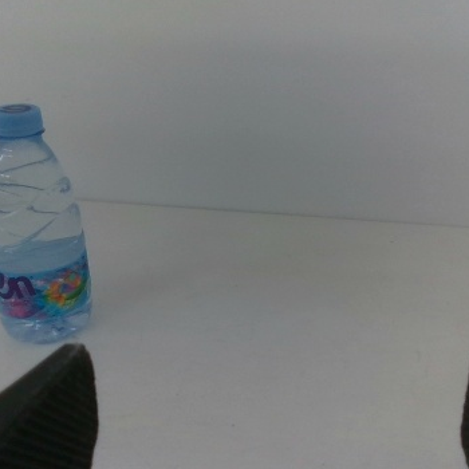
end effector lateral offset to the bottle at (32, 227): 0.15 m to the left
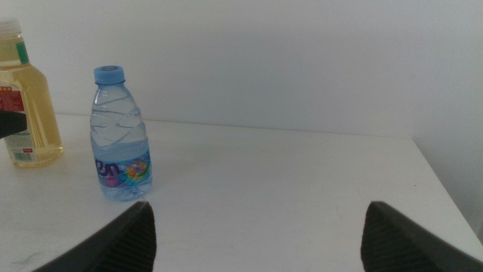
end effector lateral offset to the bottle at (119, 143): 0.15 m to the left
